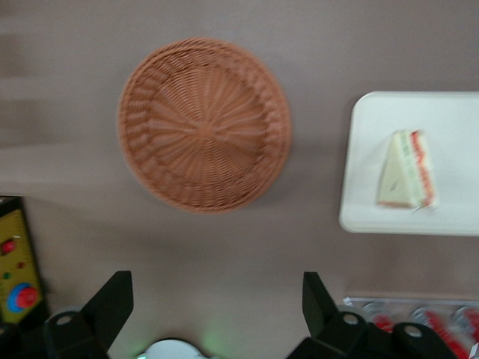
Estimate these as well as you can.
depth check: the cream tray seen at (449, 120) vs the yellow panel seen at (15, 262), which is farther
yellow panel
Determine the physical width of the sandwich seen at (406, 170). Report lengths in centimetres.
8.0
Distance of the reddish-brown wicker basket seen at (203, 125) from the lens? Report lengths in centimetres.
52.4
